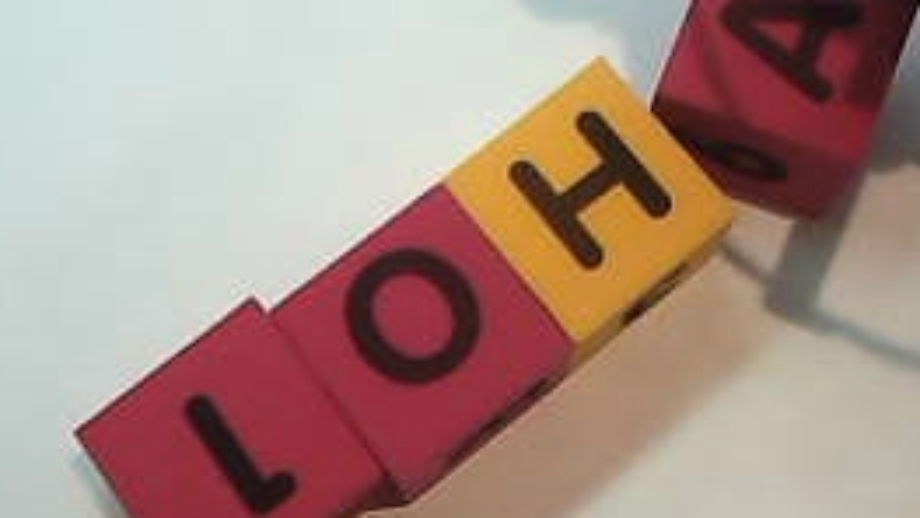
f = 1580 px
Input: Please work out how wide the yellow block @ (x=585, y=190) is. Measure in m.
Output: Something like 0.049 m.
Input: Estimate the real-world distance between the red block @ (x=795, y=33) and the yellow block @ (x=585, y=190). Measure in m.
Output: About 0.064 m apart.
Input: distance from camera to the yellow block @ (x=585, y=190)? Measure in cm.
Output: Looks like 37.7 cm.
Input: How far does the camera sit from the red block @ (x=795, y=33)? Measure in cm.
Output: That's 38.2 cm.
